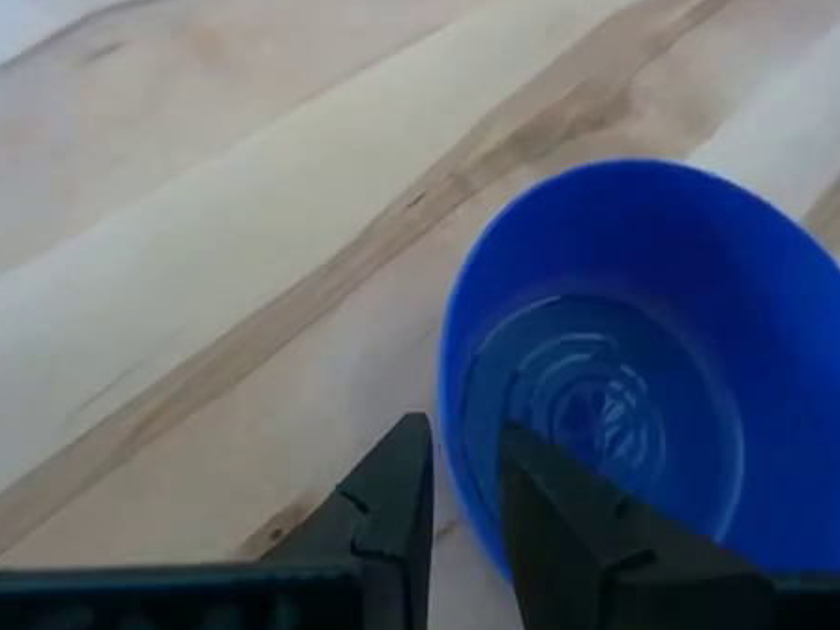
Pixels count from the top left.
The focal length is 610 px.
Right now, the blue bowl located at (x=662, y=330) is 3.8 inches from the gripper tips.
